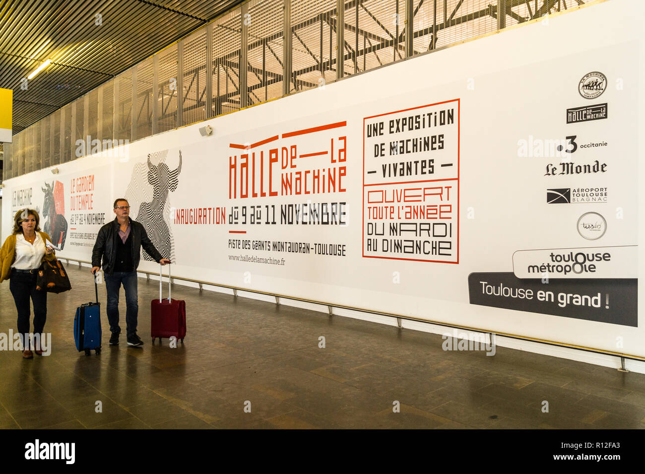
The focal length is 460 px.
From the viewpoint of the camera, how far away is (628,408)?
10.9ft

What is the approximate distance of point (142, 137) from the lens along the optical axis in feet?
38.5

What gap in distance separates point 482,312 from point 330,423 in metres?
2.66

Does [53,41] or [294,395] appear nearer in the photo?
[294,395]

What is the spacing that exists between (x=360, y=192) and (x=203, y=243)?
4.31 meters

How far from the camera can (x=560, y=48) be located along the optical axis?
4.49 meters

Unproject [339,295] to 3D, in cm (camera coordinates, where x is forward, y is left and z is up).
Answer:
(668, -25, -84)

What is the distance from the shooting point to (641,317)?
3.99 meters

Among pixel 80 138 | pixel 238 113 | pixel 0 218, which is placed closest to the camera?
pixel 238 113

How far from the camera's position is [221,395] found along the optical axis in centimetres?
356

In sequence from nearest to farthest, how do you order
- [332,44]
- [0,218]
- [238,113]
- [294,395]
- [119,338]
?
[294,395], [119,338], [332,44], [238,113], [0,218]

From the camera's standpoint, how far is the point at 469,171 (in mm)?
5160

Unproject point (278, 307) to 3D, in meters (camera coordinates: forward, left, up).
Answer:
(7.61, 0.72, -1.16)

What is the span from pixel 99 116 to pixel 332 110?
32.9 ft

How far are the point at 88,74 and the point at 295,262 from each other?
31.9 ft

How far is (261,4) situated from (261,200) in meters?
3.49

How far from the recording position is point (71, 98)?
607 inches

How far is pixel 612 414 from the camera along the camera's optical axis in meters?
3.23

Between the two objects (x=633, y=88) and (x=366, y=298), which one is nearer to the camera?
(x=633, y=88)

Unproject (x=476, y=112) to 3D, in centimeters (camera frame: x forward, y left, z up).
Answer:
(510, -170, 137)

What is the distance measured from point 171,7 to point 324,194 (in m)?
5.33

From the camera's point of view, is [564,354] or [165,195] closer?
[564,354]

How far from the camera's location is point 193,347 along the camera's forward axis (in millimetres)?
5055
